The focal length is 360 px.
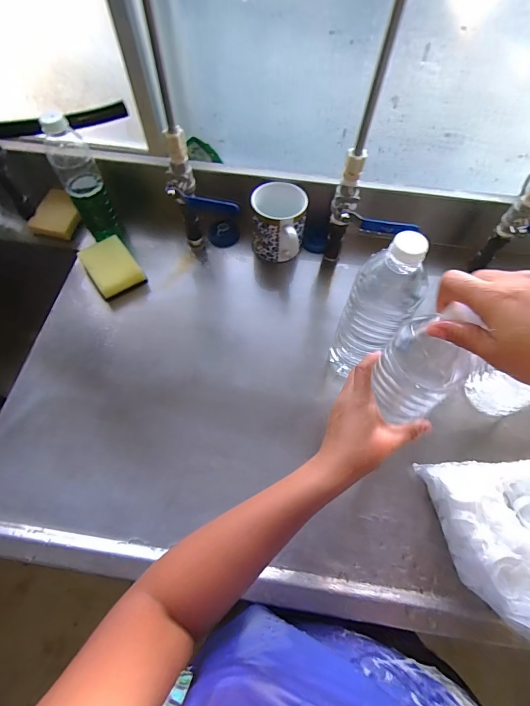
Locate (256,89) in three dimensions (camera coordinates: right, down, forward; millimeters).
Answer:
(-13, -418, 575)

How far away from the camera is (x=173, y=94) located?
0.600m

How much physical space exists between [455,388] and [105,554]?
54.2 centimetres

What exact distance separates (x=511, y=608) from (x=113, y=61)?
0.961 meters

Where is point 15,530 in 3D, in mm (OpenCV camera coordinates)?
(-309, 220, 450)

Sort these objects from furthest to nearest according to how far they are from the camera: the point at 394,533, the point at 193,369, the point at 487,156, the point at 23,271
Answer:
the point at 23,271 → the point at 487,156 → the point at 193,369 → the point at 394,533

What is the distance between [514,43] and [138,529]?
0.796 meters

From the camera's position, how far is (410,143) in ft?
2.001

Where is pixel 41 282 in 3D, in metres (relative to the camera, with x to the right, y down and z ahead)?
(-0.704, -0.221, 1.143)

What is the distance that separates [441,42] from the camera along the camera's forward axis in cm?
48.9

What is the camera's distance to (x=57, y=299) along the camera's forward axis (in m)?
0.600

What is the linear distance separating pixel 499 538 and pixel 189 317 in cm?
52.4

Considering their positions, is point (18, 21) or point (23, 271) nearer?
point (18, 21)

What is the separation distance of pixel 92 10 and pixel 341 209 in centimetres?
77.1

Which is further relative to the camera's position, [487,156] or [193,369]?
[487,156]

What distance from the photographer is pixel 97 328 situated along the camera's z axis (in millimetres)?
582

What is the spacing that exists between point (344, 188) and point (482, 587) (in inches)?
20.50

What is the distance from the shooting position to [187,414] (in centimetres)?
52.2

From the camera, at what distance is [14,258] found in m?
1.024

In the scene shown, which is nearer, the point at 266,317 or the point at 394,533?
the point at 394,533

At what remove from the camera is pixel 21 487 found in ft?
1.515

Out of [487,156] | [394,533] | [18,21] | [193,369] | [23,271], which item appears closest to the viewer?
[394,533]

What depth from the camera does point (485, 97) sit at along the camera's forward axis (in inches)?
21.08
